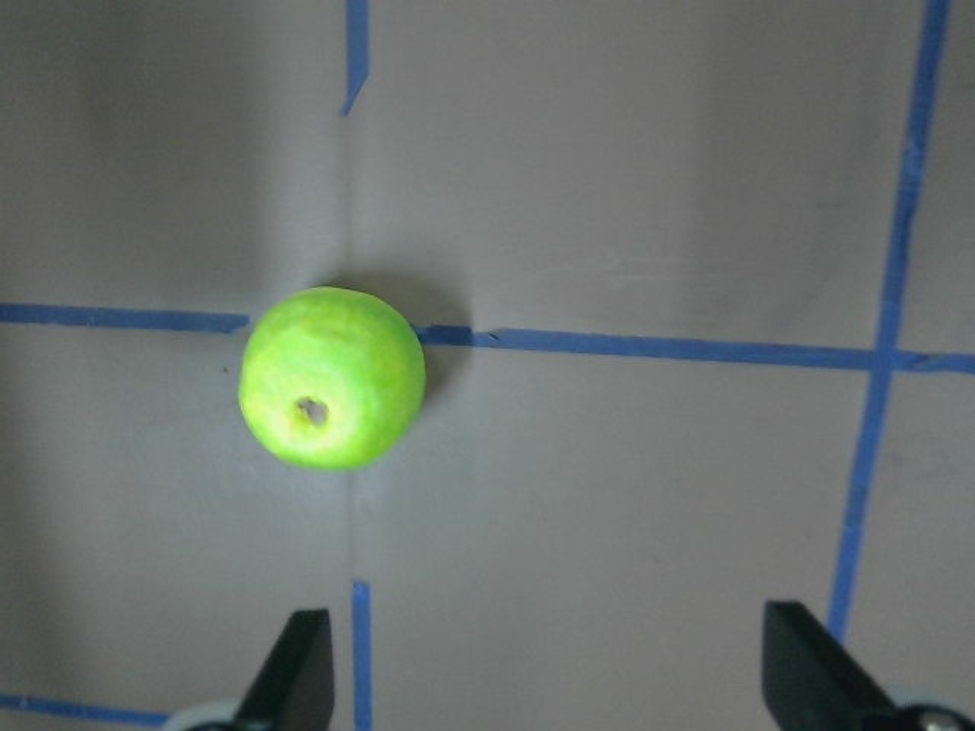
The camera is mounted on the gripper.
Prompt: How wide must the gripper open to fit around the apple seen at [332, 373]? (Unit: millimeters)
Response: Maybe 76mm.

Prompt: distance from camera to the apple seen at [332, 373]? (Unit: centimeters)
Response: Somewhere near 28.5cm.

